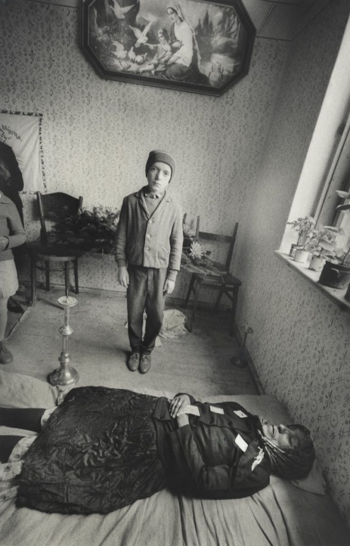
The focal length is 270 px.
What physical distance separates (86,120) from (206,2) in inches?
61.8

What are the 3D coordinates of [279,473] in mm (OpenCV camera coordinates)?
(508, 970, 1289)

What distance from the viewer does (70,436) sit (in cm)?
118

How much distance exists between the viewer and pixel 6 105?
2.86 m

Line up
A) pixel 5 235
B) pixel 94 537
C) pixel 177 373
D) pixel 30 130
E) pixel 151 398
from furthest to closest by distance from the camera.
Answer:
pixel 30 130, pixel 177 373, pixel 5 235, pixel 151 398, pixel 94 537

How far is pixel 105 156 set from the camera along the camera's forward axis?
3.05 metres

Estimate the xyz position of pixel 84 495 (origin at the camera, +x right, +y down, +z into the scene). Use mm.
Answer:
(-365, 896, 1073)

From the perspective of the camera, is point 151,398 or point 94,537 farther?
point 151,398

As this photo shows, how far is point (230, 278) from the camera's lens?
288 centimetres

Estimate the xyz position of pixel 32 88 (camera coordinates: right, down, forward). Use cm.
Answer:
(-151, -195, 281)

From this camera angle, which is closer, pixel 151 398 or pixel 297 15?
pixel 151 398

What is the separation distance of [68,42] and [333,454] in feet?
13.0

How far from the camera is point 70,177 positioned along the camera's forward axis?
312cm

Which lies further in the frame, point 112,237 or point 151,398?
point 112,237

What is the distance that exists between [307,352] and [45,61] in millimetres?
3603

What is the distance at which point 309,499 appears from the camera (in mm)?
1262

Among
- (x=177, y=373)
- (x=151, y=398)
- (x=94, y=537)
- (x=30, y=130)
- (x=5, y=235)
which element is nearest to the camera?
(x=94, y=537)

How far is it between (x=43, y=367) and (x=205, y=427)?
1410 millimetres

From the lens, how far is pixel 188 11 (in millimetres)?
2471

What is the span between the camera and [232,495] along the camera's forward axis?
3.90 feet

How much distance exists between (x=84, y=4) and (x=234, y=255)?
294cm

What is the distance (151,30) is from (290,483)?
12.1 ft

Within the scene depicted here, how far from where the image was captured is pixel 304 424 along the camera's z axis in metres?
1.59
